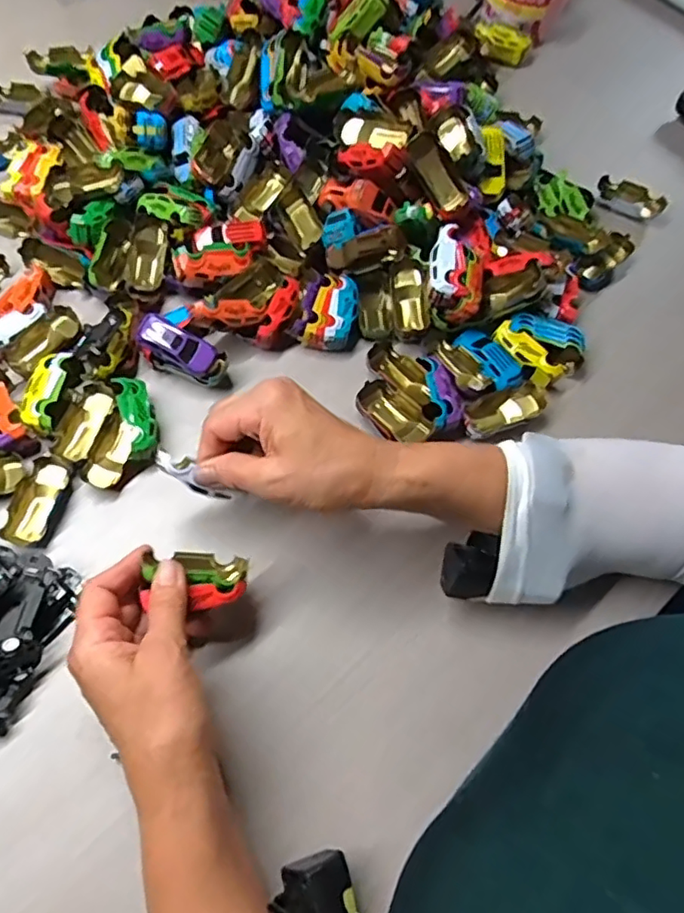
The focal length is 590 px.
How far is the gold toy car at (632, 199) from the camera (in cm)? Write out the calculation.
Edges: (596, 186), (665, 210)
True size ≈ 6.6 cm
Size in pixels = sqrt((665 - 596)^2 + (210 - 186)^2) = 73 px
Distance from the camera = focal length * true size / size in pixels = 590 * 6.6 / 73 = 53.3 cm
